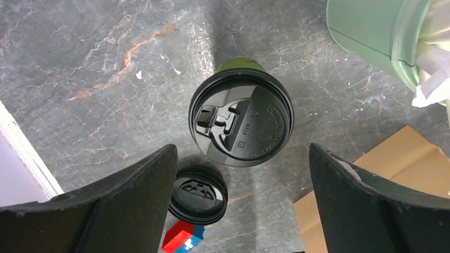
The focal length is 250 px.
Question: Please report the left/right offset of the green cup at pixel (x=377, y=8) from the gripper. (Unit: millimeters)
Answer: Something like 94 mm right.

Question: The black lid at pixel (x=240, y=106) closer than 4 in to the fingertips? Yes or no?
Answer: yes

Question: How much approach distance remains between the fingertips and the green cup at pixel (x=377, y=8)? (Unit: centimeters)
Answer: It's 8.5 cm.

